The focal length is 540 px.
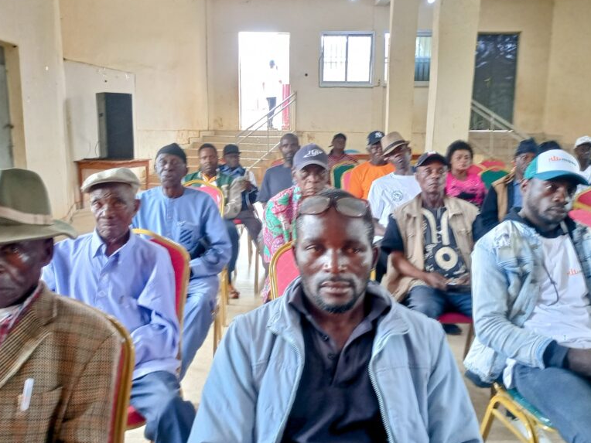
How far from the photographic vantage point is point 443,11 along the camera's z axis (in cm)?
624

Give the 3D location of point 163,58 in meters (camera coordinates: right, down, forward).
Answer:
(-2.92, -3.60, 11.94)

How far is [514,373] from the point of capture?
1.89m

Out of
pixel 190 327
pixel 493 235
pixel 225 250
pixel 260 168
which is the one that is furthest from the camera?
pixel 260 168

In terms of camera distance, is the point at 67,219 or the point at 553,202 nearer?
the point at 553,202

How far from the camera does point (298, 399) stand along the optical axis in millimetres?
1211

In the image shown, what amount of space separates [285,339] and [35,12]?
300 inches

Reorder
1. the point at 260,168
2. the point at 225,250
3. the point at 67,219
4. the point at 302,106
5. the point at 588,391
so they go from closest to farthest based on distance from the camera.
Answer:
the point at 588,391
the point at 225,250
the point at 67,219
the point at 260,168
the point at 302,106

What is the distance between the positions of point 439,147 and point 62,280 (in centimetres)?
517

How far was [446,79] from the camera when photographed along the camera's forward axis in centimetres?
626

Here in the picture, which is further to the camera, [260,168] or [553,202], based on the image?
[260,168]

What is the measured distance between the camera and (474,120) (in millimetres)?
13023

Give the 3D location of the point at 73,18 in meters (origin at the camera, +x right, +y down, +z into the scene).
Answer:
(-3.89, -3.53, 9.40)

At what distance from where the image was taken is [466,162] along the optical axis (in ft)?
13.6

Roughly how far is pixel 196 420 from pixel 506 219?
1419mm

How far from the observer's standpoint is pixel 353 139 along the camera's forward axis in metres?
13.6

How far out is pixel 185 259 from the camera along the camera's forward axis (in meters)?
2.26

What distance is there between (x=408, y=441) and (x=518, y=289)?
1025 mm

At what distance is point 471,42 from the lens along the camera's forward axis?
20.6ft

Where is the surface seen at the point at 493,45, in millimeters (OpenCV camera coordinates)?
(4582, -4088, 12806)

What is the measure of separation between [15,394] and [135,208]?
1212 millimetres

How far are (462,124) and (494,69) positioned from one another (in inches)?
293

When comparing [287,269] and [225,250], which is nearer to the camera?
[287,269]
